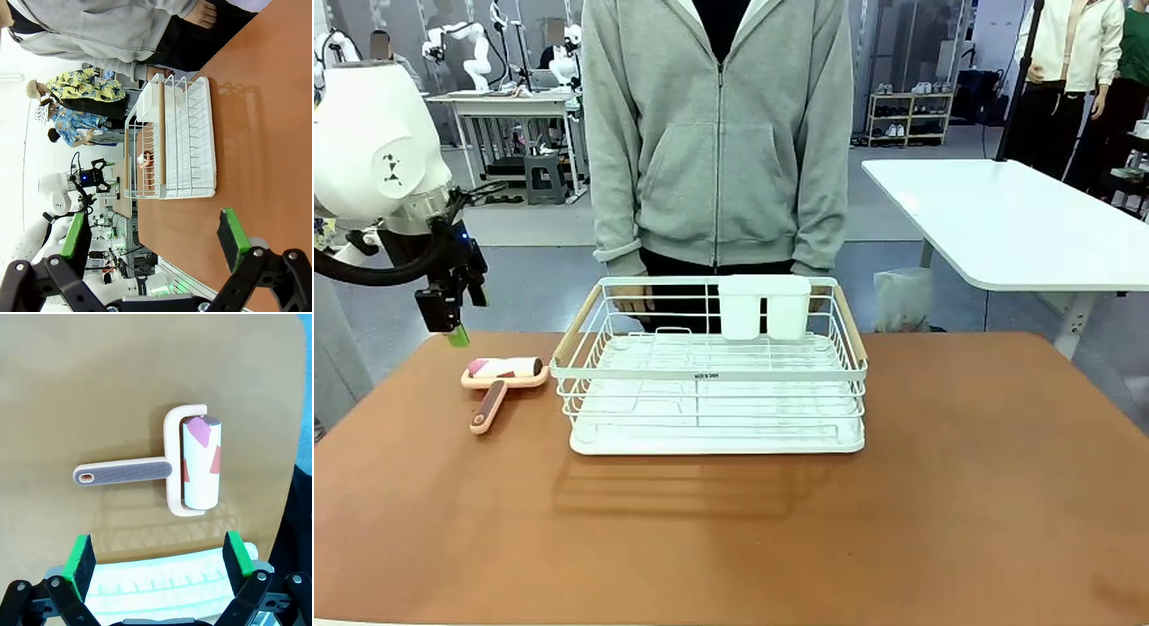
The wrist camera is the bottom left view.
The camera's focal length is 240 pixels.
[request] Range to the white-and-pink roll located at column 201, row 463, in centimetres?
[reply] ~24.8 cm.
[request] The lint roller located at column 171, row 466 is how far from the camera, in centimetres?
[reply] ~26.7 cm.
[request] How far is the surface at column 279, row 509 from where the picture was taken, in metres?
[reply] ~0.354 m.
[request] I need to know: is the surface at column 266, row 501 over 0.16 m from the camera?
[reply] Yes.
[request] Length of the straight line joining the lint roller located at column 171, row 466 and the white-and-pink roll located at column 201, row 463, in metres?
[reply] ~0.036 m.
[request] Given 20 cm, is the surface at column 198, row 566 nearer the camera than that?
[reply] No.
